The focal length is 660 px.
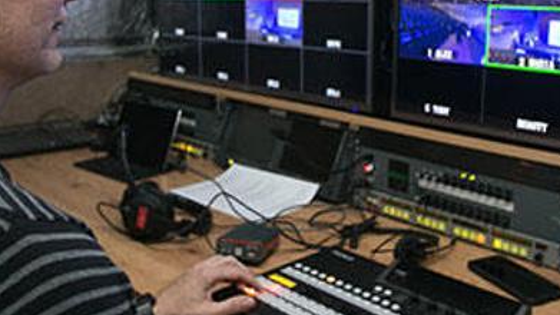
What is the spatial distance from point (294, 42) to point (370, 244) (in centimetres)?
78

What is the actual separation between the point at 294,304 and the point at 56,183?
1.12 metres

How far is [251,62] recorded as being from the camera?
87.7 inches

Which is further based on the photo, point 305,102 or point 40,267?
point 305,102

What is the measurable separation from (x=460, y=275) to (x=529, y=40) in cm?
56

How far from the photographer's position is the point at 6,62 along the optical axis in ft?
2.73

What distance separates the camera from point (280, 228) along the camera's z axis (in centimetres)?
164

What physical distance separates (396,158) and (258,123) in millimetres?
578

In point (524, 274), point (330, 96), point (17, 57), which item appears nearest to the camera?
point (17, 57)

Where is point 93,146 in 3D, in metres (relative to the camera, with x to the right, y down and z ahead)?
(-0.68, -0.04, 2.50)

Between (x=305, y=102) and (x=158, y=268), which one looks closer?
(x=158, y=268)

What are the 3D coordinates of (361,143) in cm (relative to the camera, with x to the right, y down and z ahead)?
(23, -4, 179)

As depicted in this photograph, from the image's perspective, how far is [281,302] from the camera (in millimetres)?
1227

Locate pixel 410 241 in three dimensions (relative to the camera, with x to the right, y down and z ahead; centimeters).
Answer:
(28, 18, 141)

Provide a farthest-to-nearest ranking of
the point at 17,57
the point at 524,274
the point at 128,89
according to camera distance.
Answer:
1. the point at 128,89
2. the point at 524,274
3. the point at 17,57

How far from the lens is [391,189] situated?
5.59 ft

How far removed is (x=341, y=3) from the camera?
190 cm

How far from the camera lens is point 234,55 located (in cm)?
230

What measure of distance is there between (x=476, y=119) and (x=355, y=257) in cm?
50

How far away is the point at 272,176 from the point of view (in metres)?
1.97

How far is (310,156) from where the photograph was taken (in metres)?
1.92

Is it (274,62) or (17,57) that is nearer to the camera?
(17,57)

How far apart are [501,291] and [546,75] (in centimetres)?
50
